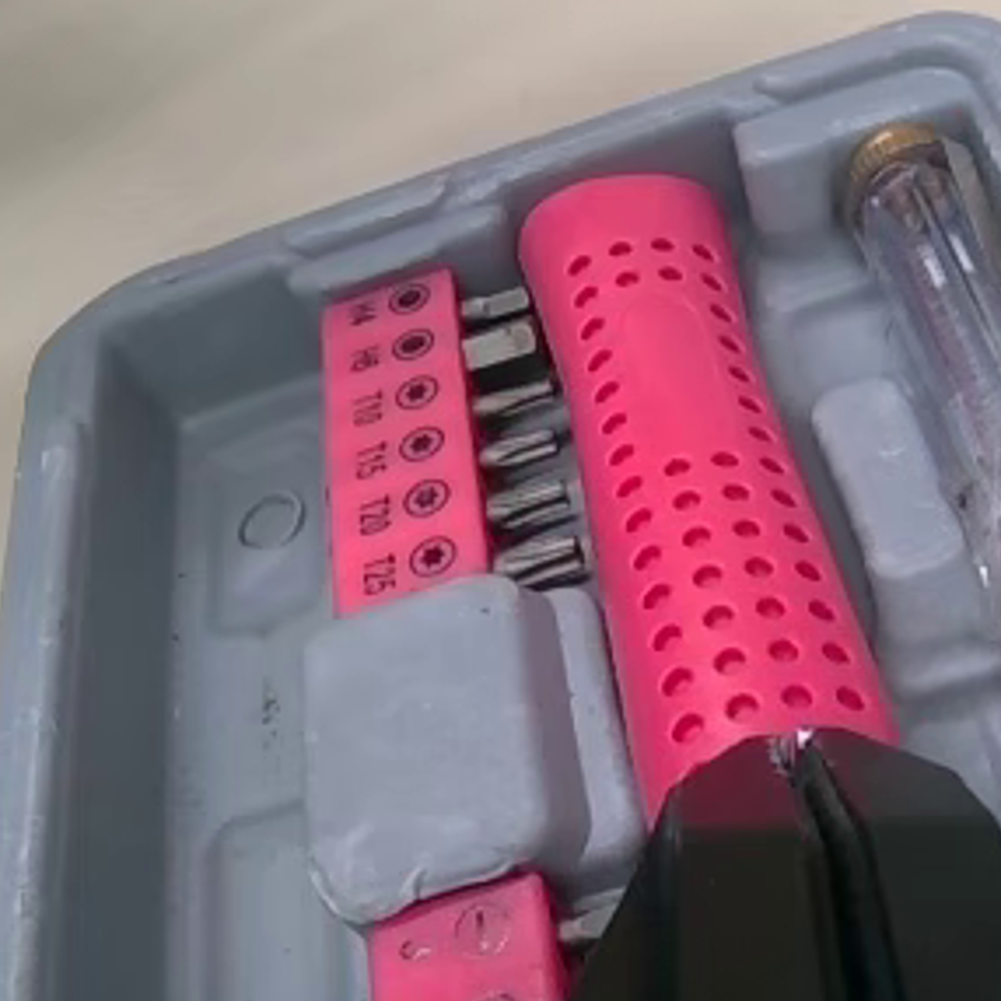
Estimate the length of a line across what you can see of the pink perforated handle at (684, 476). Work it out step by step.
Real span ~ 1.9 cm
Edges: (590, 505), (788, 446)
Span in pixels = sqrt((788 - 590)**2 + (505 - 446)**2) = 207 px
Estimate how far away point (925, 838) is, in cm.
8.2
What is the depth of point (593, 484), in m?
0.130
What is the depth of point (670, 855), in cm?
8.1
